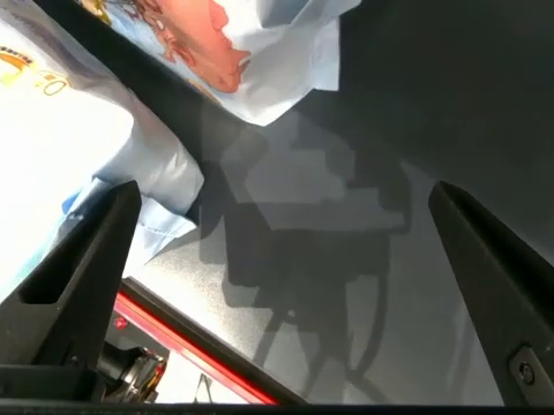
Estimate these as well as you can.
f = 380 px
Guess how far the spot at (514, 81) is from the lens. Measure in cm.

Around 20.2 centimetres.

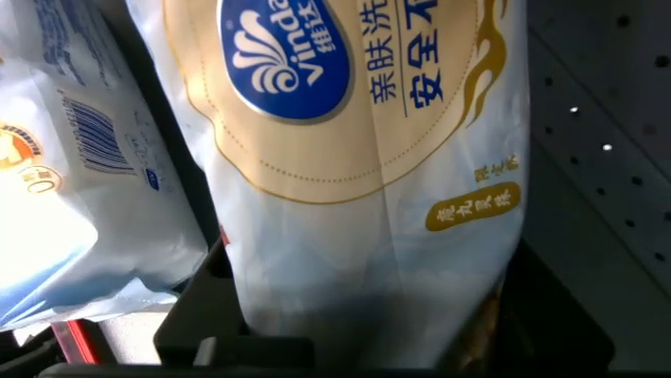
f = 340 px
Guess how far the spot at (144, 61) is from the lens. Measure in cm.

Around 22.7 centimetres.

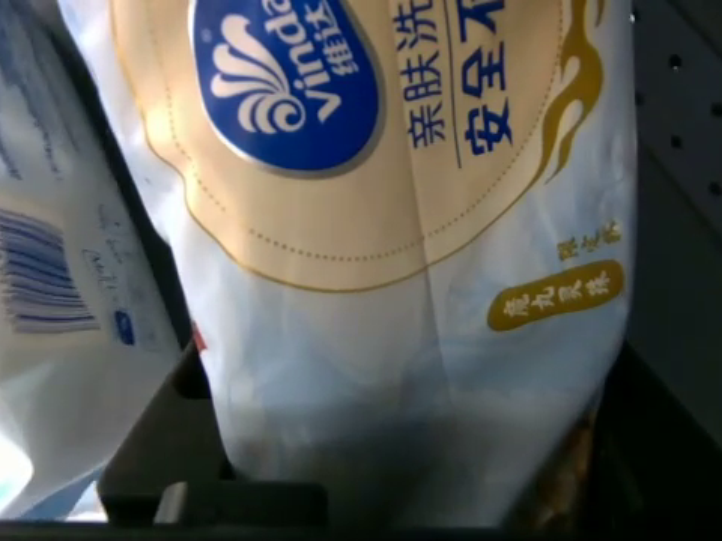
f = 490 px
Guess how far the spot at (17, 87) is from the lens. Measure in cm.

Around 13.0 centimetres.

